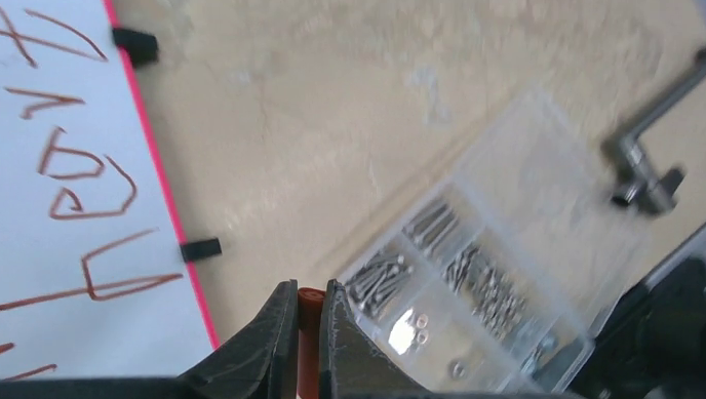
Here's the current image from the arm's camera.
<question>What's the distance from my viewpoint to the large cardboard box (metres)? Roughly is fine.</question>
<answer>No large cardboard box in view, so I can't say.</answer>
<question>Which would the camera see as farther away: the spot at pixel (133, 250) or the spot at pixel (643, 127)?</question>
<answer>The spot at pixel (643, 127)</answer>
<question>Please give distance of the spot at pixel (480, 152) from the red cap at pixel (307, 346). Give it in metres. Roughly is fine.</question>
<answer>About 0.32 m</answer>
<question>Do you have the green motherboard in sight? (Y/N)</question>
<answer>N</answer>
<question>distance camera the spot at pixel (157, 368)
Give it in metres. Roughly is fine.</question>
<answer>About 0.26 m</answer>
